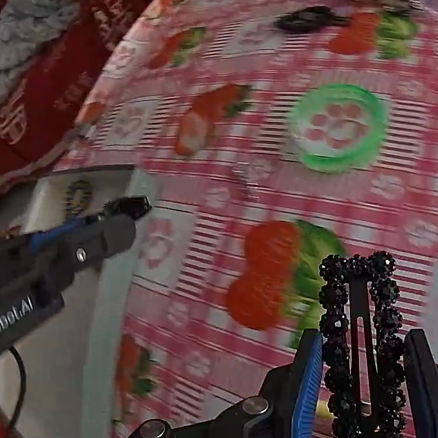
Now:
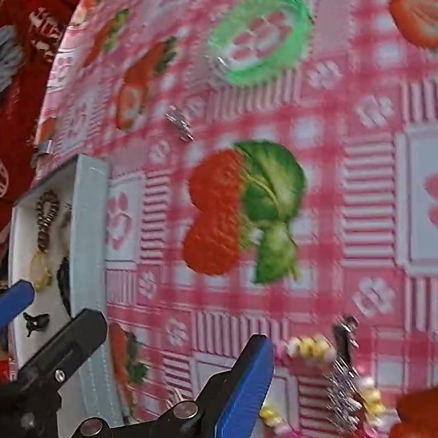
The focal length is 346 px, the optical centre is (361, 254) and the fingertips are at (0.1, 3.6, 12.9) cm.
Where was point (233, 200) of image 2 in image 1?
[283, 269]
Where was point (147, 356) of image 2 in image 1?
[159, 376]
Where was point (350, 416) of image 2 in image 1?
out of view
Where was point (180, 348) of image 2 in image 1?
[198, 379]
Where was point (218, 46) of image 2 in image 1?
[294, 119]
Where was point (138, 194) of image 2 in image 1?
[185, 227]
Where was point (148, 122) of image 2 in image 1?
[210, 161]
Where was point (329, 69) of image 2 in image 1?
[391, 182]
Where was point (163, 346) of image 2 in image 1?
[179, 372]
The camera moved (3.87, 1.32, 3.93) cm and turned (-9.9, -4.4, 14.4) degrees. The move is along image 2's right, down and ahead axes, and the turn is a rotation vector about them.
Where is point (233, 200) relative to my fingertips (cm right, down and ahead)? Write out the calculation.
Match in image 1: (283, 269)
Lens distortion: too large to triangulate
Depth by eye ≈ 18.7 cm
Right of the camera ≈ -7.3 cm
Down from the camera ≈ -3.1 cm
Offset = (right, down, depth) - fingertips = (-7.3, -3.1, 18.7) - (0.1, 3.6, 12.9) = (-7.4, -6.7, 5.8) cm
Between the fingers? no
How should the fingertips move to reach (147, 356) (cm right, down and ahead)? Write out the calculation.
Match in image 1: (159, 376)
Lens distortion: too large to triangulate
Depth by eye ≈ 20.2 cm
Right of the camera ≈ -15.0 cm
Down from the camera ≈ 7.2 cm
Offset = (right, down, depth) - fingertips = (-15.0, 7.2, 20.2) - (0.1, 3.6, 12.9) = (-15.1, 3.6, 7.3) cm
Between the fingers? no
